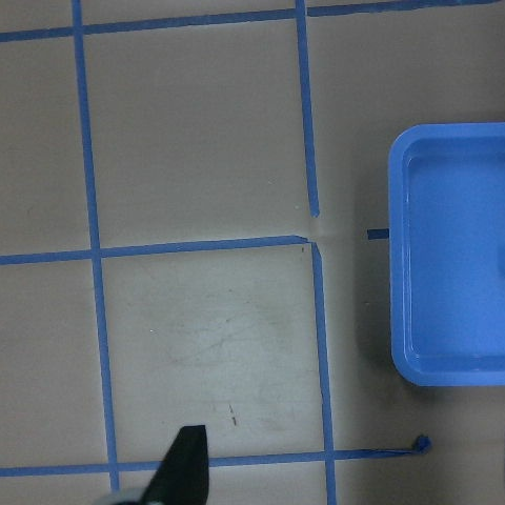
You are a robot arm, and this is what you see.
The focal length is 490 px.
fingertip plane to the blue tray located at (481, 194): 0.37 m
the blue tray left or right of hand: Right
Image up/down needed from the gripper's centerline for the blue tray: Up
